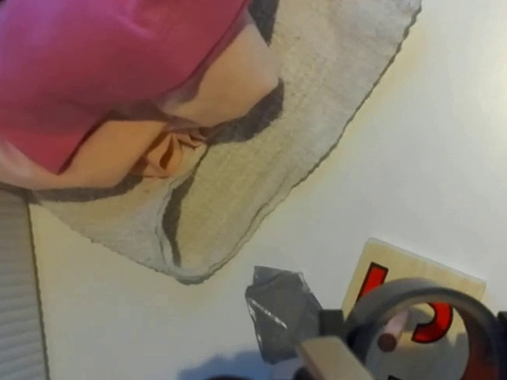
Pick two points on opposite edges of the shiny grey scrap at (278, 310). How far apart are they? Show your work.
Real span ≈ 3.4 cm
Edge pixels: (251, 318), (317, 300)
Span in the image = √((317 − 251)² + (318 − 300)²) = 68 px
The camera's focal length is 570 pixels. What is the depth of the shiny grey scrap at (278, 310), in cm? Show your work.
Distance from the camera = focal length × real span / span in the image = 570 × 3.4 / 68 = 28.5 cm
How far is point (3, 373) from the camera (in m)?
0.276
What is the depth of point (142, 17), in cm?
20.2
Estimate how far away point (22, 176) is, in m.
0.257
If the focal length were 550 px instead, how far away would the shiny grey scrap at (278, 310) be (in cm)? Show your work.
Distance from the camera = focal length × real span / span in the image = 550 × 3.4 / 68 = 27.5 cm
